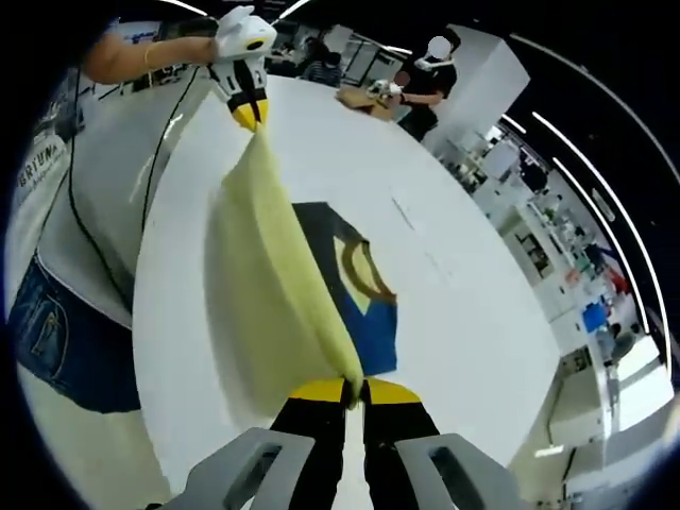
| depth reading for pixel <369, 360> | 289 mm |
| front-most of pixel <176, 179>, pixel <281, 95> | Pixel <176, 179> |
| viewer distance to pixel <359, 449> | 221 mm |
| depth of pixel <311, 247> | 364 mm |
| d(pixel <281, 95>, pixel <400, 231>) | 989 mm |
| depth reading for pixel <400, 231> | 508 mm |
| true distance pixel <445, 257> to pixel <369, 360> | 360 mm |
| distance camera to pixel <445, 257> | 532 mm |
